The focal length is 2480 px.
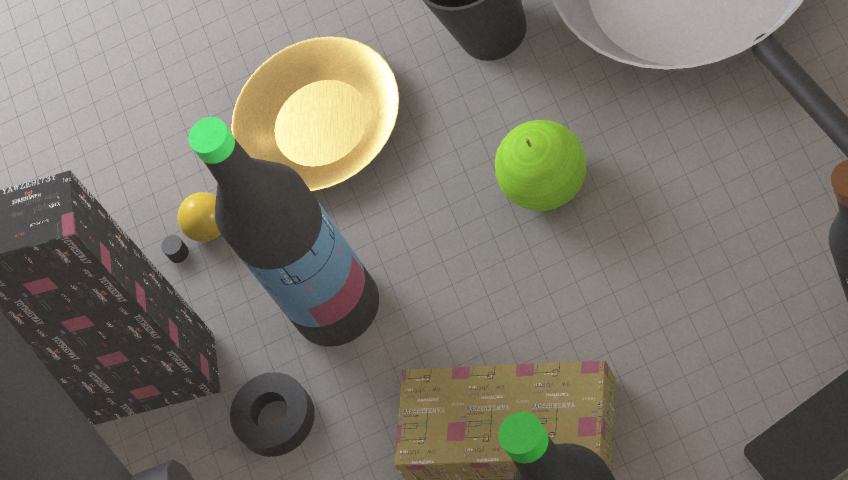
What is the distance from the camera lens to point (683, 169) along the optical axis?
6.700 feet

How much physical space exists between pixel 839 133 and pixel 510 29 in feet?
1.042

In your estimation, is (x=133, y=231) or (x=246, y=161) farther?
(x=133, y=231)

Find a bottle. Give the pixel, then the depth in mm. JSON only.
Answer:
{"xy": [287, 240], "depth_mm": 1905}

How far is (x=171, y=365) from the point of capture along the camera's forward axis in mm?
2019

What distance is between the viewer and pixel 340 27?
2204mm

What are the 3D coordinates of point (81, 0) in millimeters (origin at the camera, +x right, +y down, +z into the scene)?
(-317, -222, 2302)

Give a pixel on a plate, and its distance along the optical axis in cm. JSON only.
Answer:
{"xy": [318, 109], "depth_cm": 216.7}

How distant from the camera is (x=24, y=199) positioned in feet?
6.047

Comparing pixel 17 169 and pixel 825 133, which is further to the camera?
pixel 17 169

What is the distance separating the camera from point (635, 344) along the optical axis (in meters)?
1.984

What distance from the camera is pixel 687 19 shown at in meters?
2.100

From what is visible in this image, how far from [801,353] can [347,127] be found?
1.501 ft

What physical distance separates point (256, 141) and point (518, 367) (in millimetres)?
350

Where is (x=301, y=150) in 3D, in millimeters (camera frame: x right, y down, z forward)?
(-106, -78, 2153)

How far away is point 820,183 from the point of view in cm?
200.1

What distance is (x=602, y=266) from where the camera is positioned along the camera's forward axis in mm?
2024

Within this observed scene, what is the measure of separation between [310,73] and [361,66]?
49 mm

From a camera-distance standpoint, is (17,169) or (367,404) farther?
(17,169)
